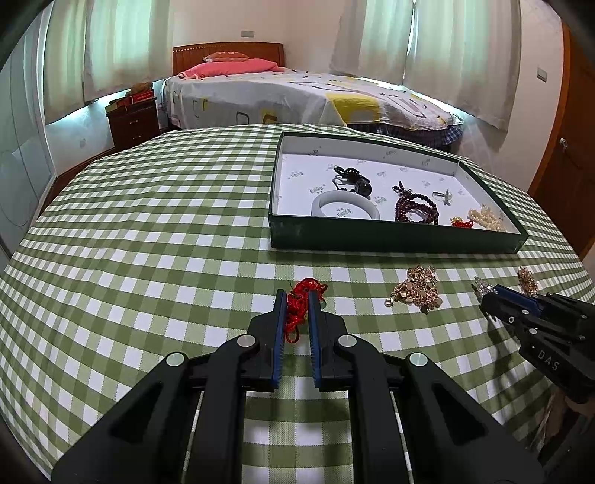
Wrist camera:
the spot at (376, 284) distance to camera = 0.17 m
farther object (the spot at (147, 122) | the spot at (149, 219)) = the spot at (147, 122)
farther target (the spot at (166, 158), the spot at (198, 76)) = the spot at (198, 76)
